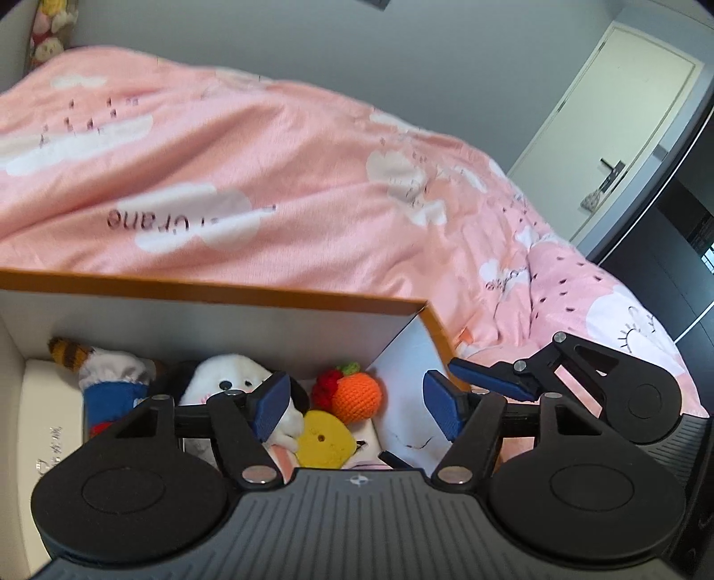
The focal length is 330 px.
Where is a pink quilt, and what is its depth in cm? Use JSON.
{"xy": [137, 163], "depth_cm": 25.3}
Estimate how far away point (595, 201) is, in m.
1.673
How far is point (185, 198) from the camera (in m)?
0.285
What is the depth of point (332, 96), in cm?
81.7
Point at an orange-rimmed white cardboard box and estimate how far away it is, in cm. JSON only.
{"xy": [298, 333], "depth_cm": 21.7}
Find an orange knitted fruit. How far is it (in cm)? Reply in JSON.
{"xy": [358, 397], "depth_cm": 25.2}
